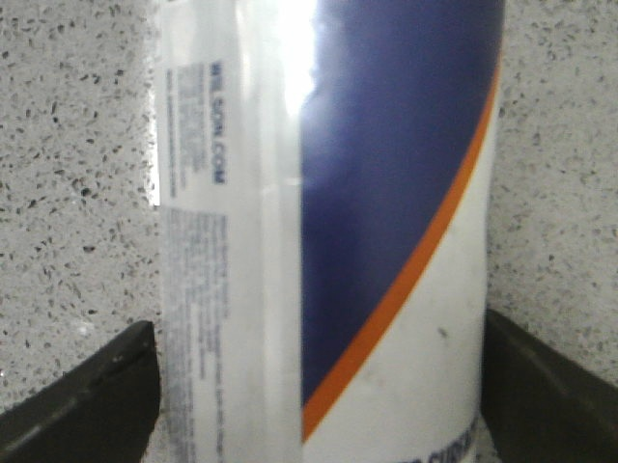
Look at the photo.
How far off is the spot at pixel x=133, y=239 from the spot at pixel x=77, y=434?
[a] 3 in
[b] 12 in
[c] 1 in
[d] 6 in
a
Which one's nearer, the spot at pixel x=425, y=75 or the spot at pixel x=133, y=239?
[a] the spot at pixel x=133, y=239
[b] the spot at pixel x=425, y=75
b
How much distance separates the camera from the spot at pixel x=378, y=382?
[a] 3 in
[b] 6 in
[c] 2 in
a
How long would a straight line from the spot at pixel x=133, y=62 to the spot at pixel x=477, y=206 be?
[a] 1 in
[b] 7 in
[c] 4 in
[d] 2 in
c
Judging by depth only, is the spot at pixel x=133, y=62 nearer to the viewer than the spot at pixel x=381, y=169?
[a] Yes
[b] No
b
